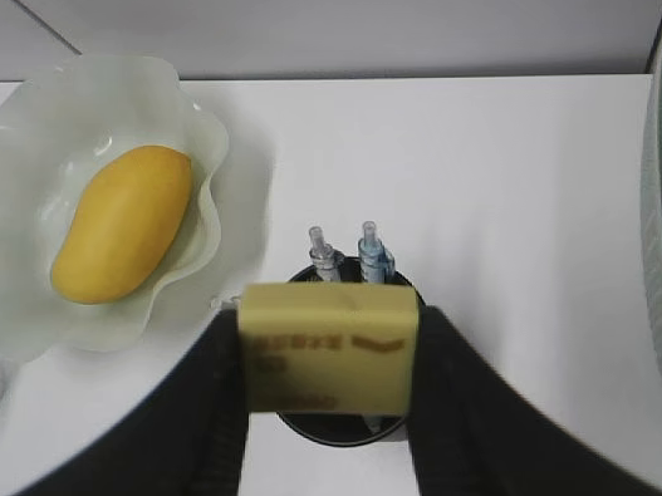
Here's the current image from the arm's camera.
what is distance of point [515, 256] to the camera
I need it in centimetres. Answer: 35.8cm.
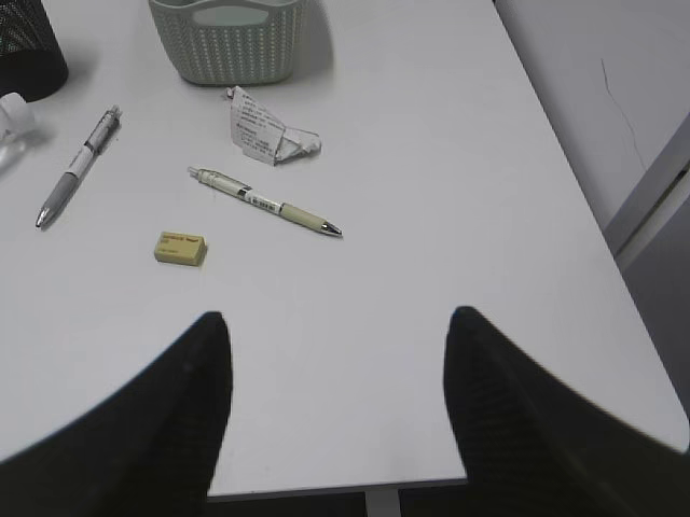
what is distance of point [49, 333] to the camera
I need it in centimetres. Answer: 36.1cm.
